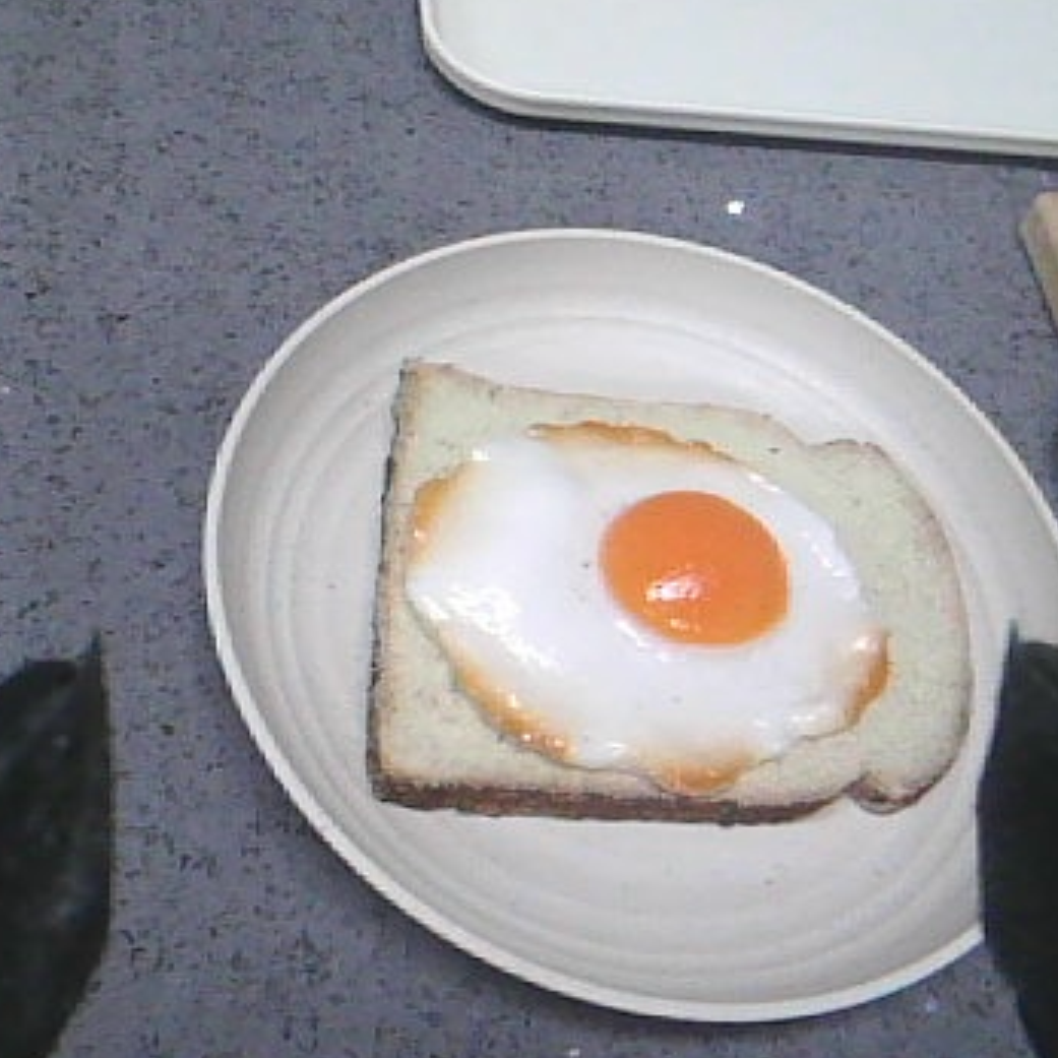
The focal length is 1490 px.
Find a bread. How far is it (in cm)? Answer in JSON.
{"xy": [434, 754], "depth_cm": 29.5}
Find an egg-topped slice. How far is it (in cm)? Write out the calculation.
Location: (644, 611)
Endpoints: (555, 426), (729, 783)
Apparent size = sqrt((729 - 555)^2 + (783 - 426)^2) = 397 px
True size: about 8.8 cm
Distance from the camera = focal length * true size / apparent size = 1490 * 8.8 / 397 = 33.0 cm
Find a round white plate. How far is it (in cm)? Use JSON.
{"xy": [827, 910], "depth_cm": 30.3}
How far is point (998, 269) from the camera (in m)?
0.45
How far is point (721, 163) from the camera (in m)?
0.45
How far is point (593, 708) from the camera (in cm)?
30.0
